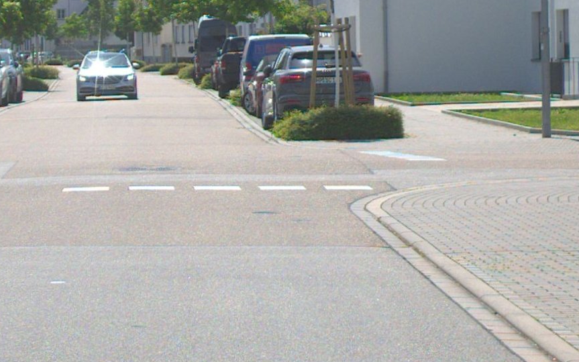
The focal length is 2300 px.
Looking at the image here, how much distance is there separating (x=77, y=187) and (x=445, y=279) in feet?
31.1

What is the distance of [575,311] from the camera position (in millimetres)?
13369

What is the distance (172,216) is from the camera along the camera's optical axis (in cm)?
2066

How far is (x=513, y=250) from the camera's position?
57.0 feet

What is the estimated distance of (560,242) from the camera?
1785cm

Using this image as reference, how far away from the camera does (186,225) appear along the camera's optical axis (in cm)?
1954

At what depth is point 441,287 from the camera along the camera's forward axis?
15017mm

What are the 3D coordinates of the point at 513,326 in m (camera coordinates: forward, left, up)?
(12.96, -1.26, -0.81)

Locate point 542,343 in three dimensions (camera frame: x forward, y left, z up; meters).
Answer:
(12.26, -1.34, -0.85)

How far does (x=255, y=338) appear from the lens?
12317 mm

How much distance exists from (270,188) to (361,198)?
1.59m

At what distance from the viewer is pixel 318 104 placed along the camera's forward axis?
3848cm

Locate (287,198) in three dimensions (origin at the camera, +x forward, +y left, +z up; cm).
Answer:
(2272, 2, -17)

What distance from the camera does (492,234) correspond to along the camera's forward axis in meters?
18.6
